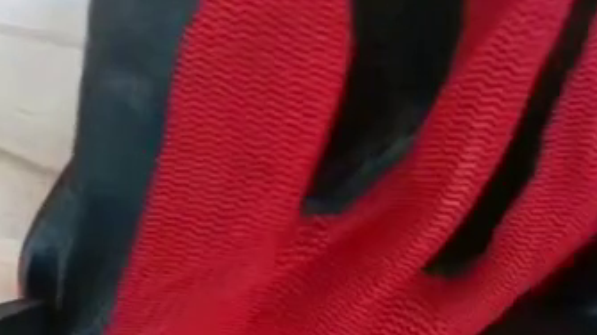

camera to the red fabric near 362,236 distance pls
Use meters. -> 0.088
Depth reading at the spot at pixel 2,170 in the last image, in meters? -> 0.084
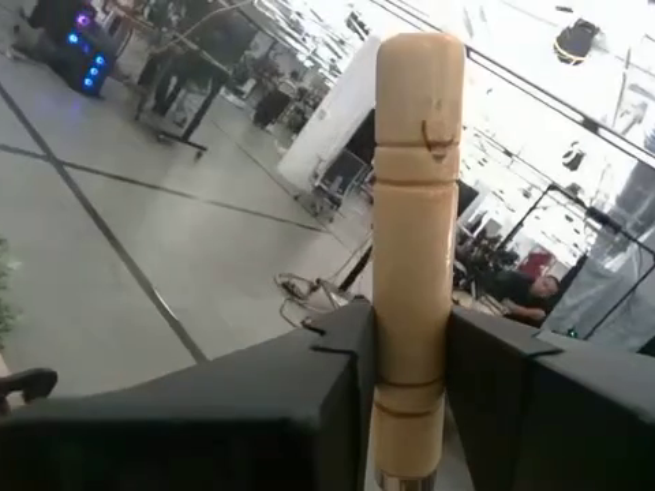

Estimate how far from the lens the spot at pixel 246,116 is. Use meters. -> 4.664
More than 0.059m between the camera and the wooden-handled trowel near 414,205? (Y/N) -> Y
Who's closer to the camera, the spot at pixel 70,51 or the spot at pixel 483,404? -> spot at pixel 483,404
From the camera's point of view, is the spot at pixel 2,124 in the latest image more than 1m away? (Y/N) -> Y
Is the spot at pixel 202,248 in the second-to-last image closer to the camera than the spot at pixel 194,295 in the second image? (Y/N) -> Y
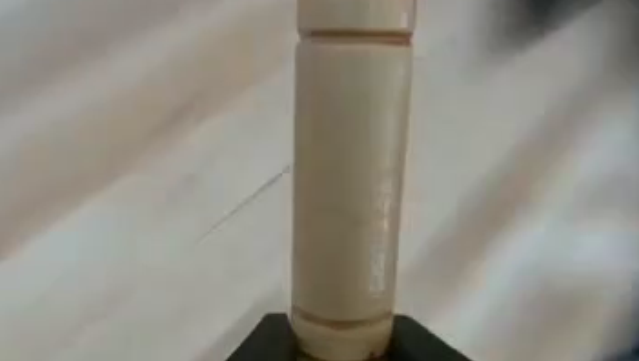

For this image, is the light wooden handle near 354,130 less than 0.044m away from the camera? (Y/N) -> N
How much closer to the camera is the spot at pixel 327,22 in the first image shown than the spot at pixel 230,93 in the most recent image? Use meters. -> 0.249
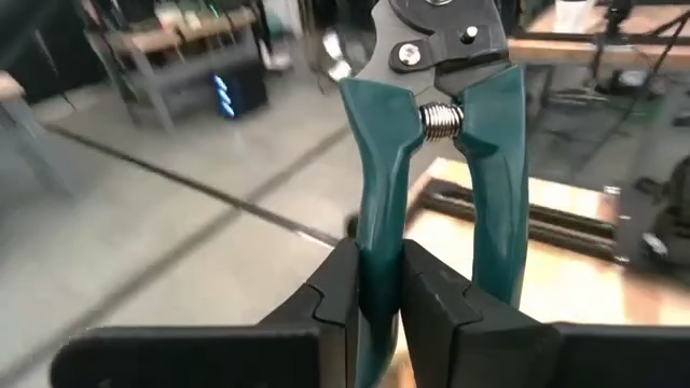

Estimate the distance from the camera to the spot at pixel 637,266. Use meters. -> 0.578
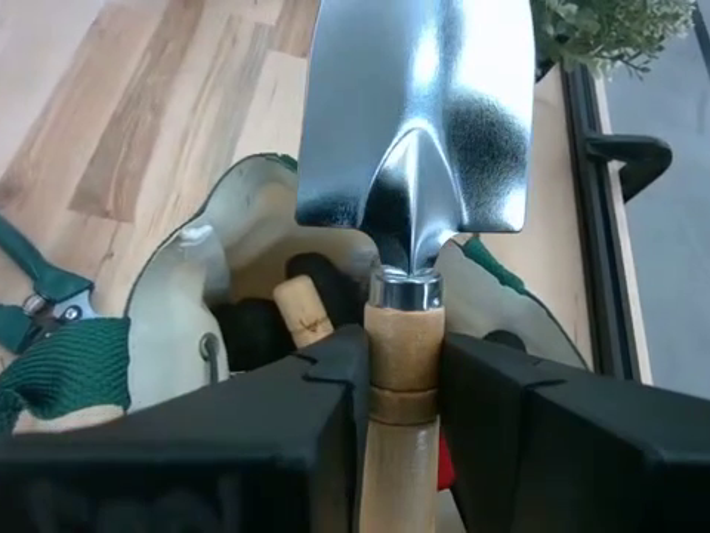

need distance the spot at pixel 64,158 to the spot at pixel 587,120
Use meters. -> 0.404
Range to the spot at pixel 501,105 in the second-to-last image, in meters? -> 0.109
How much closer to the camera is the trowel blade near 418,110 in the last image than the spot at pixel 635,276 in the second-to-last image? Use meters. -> 0.472
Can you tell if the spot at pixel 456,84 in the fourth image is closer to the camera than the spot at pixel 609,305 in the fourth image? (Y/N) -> Y
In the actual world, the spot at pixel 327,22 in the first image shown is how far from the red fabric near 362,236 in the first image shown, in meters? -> 0.031
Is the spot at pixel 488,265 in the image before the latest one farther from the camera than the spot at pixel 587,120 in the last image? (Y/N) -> N
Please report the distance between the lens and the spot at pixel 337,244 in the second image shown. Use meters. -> 4.637
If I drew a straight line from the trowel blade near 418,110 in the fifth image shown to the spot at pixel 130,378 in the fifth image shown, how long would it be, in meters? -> 0.105
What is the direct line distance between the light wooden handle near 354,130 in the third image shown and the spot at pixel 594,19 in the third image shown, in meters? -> 0.506
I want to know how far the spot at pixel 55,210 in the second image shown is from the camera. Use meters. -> 2.581
